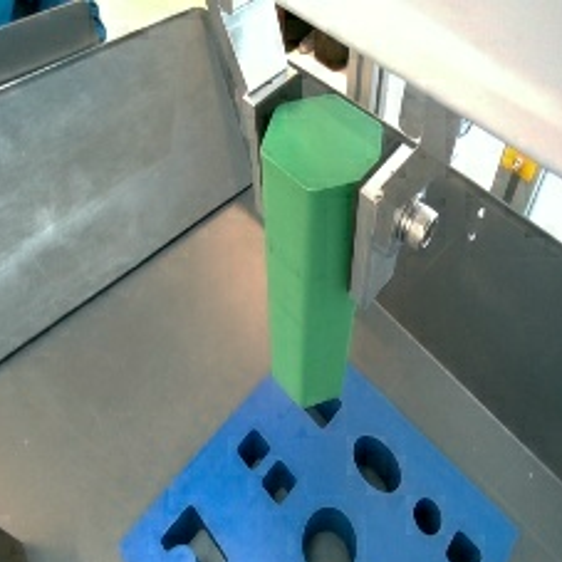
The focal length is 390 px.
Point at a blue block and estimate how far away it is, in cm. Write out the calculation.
Location: (414, 538)
Opposite edges: (157, 501), (488, 501)
Size in the image = 488 − 157 = 331 px
Physical size ≈ 27.7 cm
Depth = focal length × physical size ÷ size in the image = 390 × 27.7 ÷ 331 = 32.6 cm
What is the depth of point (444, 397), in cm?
42.2
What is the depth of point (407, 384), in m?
0.430
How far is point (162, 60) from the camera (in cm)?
51.3
